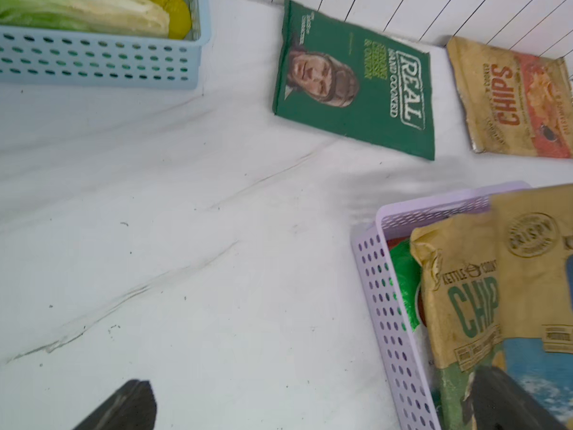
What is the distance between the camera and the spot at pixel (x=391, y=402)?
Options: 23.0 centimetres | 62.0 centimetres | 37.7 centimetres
37.7 centimetres
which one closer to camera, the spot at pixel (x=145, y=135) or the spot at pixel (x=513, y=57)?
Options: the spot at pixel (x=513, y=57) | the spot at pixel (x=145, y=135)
the spot at pixel (x=145, y=135)
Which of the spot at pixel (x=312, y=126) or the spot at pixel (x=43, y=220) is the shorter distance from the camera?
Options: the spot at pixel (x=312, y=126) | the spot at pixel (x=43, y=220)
the spot at pixel (x=43, y=220)
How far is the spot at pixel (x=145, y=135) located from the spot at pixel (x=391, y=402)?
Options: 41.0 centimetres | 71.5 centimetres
41.0 centimetres
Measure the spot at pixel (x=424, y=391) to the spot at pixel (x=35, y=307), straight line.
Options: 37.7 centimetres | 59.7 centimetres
37.7 centimetres
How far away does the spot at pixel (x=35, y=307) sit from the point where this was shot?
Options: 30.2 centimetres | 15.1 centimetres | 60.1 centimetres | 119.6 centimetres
30.2 centimetres
